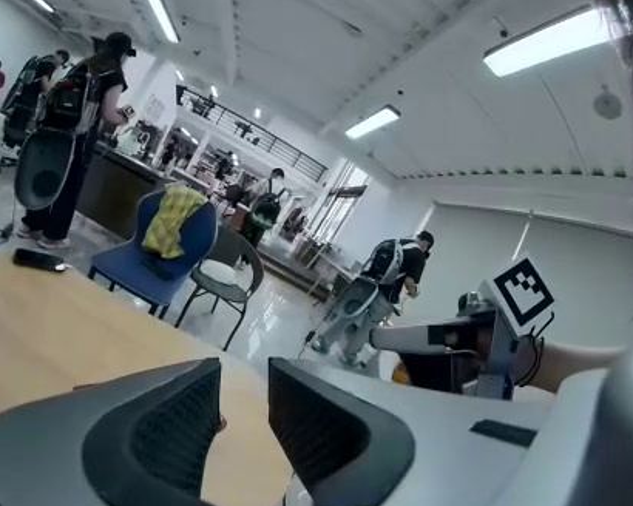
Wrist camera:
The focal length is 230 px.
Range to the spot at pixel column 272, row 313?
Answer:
2.46m
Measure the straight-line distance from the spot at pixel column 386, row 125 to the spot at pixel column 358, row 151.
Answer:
1.05m
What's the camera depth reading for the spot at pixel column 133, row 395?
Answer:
0.05m
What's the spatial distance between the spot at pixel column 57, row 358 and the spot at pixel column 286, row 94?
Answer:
4.25m
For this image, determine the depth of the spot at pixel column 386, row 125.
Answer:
3.10m
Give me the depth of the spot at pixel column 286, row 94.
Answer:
3.41m
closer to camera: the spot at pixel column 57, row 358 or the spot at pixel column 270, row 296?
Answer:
The spot at pixel column 57, row 358
